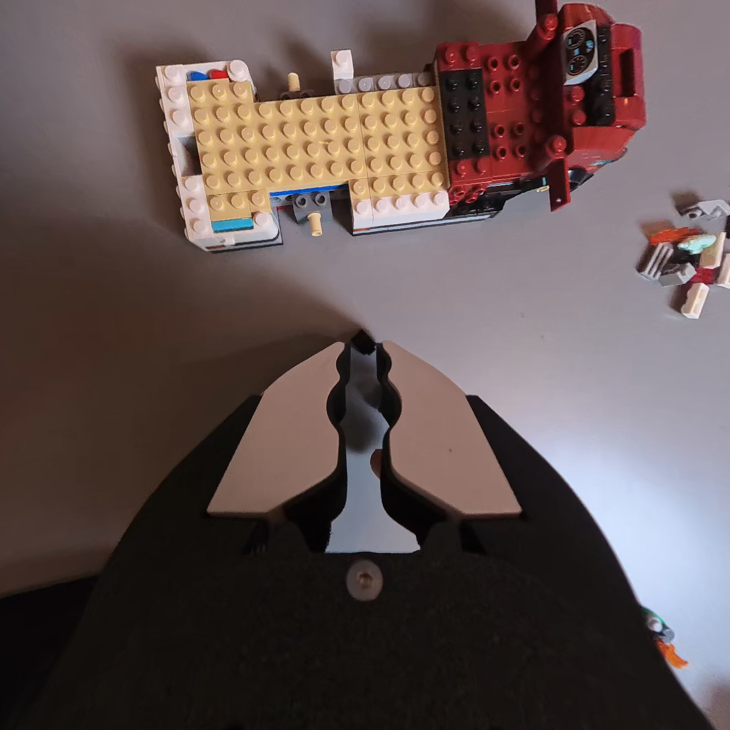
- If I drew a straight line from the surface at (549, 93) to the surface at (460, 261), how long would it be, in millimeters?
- My estimate is 66 millimeters.
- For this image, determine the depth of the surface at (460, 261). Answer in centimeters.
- It's roughly 14.9 centimeters from the lens.
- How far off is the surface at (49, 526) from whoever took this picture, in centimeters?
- About 14.6 centimeters.
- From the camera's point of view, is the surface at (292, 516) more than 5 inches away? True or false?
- False
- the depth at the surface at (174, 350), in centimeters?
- I'd estimate 14.4 centimeters.
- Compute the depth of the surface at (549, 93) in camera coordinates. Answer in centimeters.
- Roughly 11.5 centimeters from the viewpoint.
